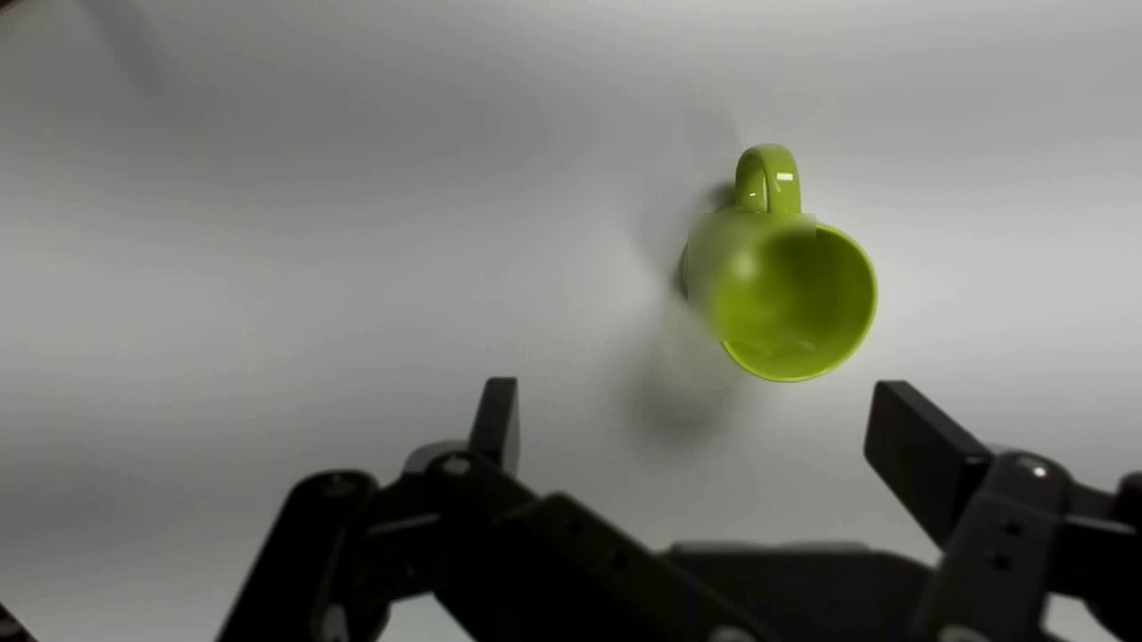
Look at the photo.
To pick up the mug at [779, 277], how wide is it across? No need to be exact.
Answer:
Somewhere near 0.08 metres.
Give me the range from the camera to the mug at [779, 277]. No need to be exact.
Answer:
The mug at [779, 277] sits about 0.42 metres away.
